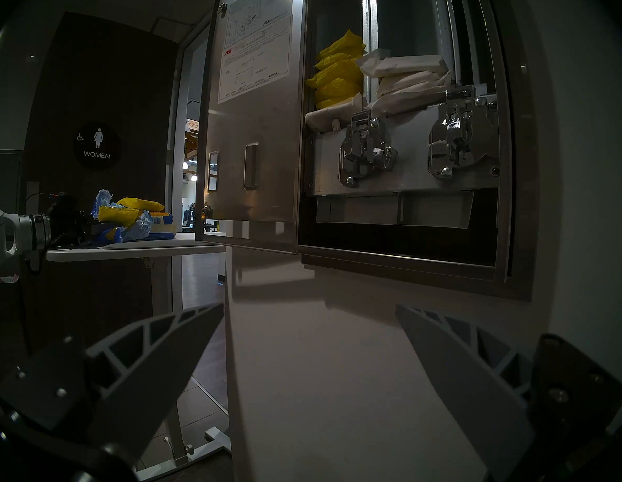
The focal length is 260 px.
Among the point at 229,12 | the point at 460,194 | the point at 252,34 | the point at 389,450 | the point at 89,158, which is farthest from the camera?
the point at 89,158

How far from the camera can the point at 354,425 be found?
0.40m

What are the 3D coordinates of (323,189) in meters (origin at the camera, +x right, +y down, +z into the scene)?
(0.019, -0.079, 0.388)

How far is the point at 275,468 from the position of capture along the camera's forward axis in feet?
1.81

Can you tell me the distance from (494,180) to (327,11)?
395 millimetres

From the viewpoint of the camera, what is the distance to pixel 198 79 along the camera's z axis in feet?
7.22

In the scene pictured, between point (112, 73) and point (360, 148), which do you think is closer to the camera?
point (360, 148)

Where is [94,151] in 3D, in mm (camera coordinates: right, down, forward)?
(-1315, -540, 1333)

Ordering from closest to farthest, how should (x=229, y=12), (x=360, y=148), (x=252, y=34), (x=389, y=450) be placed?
(x=360, y=148)
(x=389, y=450)
(x=252, y=34)
(x=229, y=12)

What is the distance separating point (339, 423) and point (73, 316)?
1685 millimetres

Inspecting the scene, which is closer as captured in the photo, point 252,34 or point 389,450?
point 389,450

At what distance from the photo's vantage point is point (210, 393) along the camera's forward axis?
1508 millimetres

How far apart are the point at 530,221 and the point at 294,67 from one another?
16.77 inches

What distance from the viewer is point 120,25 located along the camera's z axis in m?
1.27

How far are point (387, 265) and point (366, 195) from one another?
10.1 centimetres

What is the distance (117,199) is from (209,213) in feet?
4.46

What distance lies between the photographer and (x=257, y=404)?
0.59m

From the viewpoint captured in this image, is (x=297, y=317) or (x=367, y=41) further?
(x=297, y=317)

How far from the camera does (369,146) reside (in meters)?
0.32

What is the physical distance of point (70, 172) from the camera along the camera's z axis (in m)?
1.24

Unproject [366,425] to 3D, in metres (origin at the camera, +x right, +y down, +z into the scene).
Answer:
(0.091, 0.302, 0.385)

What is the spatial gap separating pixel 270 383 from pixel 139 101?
1.88m

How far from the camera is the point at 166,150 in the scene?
167.6cm
